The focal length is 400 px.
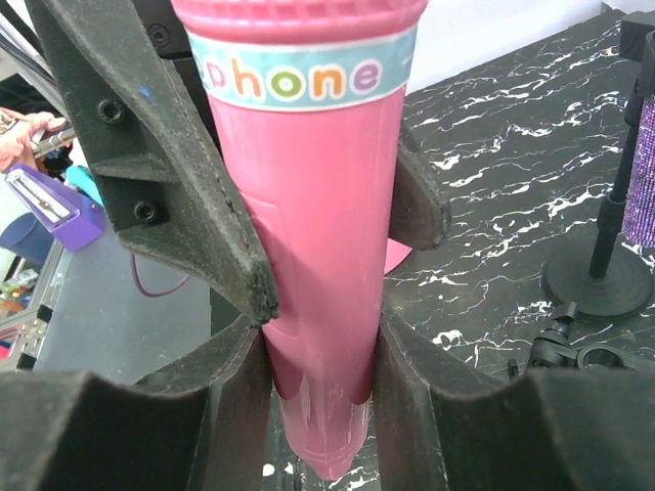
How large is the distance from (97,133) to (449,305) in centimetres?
47.7

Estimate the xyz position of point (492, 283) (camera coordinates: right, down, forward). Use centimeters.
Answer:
(21.3, 4.4, 51.6)

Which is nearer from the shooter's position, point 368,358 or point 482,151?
point 368,358

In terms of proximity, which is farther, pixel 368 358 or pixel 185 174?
pixel 368 358

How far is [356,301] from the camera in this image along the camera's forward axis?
0.302 feet

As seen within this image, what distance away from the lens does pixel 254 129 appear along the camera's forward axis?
0.211 ft

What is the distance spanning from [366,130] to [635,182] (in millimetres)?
306

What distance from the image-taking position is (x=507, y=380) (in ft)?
1.458

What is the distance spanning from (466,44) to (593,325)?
62.3 centimetres

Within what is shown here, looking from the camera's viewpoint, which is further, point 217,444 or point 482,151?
point 482,151

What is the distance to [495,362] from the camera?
1.506ft

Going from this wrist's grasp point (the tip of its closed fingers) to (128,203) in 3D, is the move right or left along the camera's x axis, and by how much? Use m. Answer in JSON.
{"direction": "left", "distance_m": 0.059}

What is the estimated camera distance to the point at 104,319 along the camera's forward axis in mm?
745

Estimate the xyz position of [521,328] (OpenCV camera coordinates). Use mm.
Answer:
(228, 94, 471)

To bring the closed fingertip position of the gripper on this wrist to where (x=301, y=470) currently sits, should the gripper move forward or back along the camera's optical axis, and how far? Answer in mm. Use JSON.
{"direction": "forward", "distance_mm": 318}

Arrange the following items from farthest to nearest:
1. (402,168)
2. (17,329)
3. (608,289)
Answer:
1. (17,329)
2. (608,289)
3. (402,168)

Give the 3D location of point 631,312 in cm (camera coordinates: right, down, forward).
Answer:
(32.9, 6.8, 42.9)

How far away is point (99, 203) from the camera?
965mm

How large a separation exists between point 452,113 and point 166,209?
28.41 inches

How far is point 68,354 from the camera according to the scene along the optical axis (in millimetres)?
724

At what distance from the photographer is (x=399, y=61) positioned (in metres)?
0.062

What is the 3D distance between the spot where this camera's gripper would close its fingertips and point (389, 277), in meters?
0.440

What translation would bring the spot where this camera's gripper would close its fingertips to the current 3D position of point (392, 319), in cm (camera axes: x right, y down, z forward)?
(2.0, 0.0, -3.6)

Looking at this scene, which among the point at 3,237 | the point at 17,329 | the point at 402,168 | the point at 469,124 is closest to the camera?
the point at 402,168

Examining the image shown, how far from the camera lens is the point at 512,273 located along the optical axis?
1.691ft

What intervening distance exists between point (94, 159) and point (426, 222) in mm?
94

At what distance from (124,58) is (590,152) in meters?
0.666
